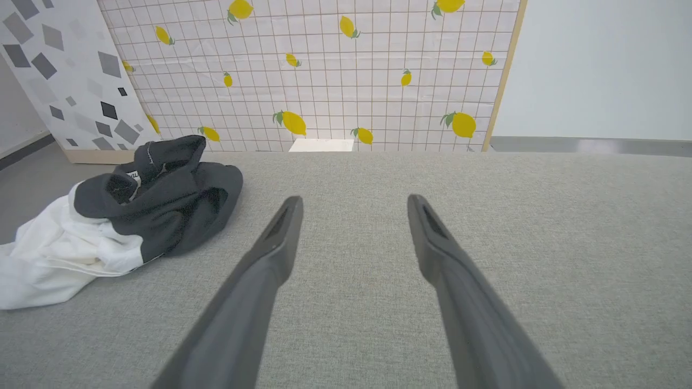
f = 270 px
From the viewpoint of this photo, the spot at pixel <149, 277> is 0.263 meters away.
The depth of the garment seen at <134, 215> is 0.268 meters.
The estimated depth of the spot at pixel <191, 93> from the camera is 0.914 meters.
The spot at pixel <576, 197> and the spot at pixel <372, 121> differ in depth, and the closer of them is the spot at pixel <576, 197>.
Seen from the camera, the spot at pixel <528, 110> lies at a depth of 0.973 meters.
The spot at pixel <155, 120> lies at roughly 0.993 meters from the camera.
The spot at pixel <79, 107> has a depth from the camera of 0.983 meters.
